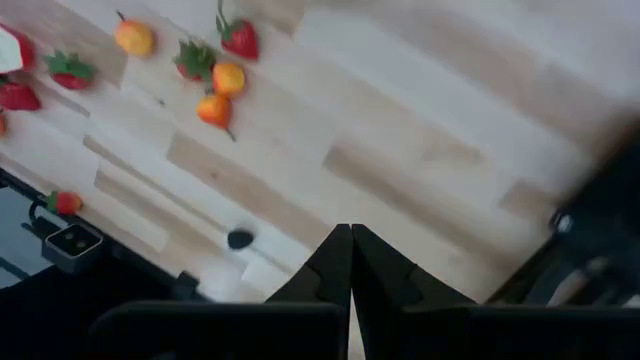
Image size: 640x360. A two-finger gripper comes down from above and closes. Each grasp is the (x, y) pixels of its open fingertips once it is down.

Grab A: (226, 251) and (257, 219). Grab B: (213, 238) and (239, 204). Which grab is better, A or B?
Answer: A

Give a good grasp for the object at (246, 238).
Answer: [[229, 220], [253, 252]]

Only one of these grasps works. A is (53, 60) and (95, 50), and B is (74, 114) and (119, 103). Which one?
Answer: A

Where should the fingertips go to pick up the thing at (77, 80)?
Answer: [[66, 28], [102, 104]]

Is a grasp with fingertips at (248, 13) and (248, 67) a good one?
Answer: Yes

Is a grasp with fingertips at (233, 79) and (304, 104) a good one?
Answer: No

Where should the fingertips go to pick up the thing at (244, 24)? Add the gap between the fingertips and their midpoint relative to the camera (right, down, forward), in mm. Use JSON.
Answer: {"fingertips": [[211, 25], [282, 55]], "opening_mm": 72, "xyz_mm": [-67, -126, 292]}

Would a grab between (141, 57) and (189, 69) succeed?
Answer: No

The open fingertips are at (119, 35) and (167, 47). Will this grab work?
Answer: Yes

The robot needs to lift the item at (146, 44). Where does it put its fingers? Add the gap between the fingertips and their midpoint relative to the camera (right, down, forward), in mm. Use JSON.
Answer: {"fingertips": [[142, 11], [145, 67]], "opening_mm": 51, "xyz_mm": [-172, -137, 313]}

